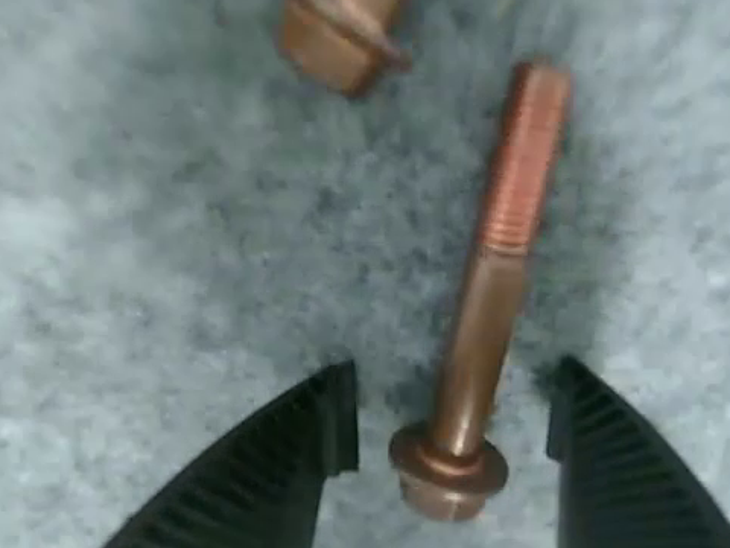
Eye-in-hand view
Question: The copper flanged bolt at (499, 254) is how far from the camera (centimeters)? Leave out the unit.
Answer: 10.3

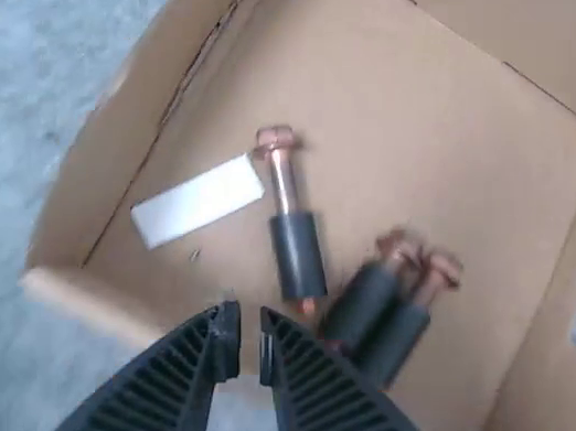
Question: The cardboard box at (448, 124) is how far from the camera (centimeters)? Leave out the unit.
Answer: 23.1

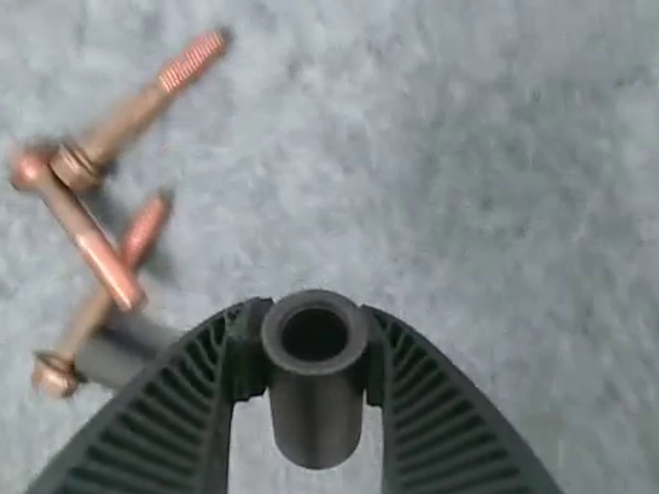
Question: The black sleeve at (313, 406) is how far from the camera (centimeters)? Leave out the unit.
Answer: 11.2

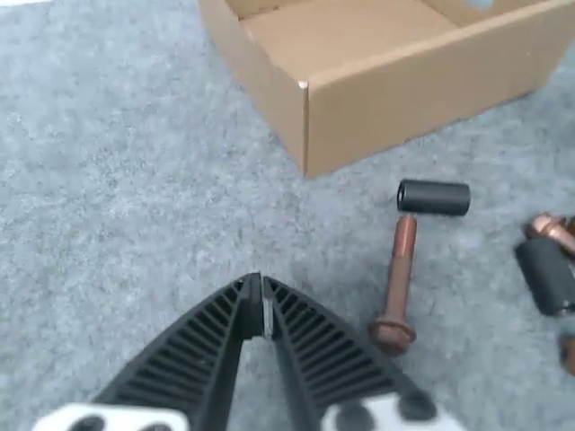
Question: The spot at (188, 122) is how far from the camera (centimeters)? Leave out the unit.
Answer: 27.0

